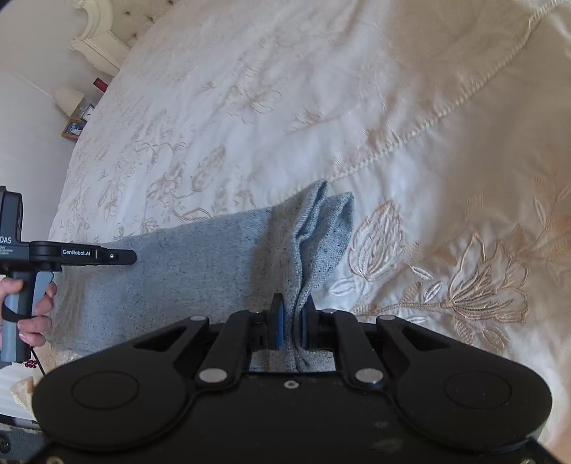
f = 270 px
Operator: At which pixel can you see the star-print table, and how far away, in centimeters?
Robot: I can't see the star-print table here.
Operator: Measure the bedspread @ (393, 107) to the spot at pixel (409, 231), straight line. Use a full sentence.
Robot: The segment joining the bedspread @ (393, 107) and the spot at pixel (409, 231) has a length of 11.2 centimetres.
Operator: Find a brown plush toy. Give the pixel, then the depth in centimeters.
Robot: I'd need a view that shows the brown plush toy, and this one doesn't.
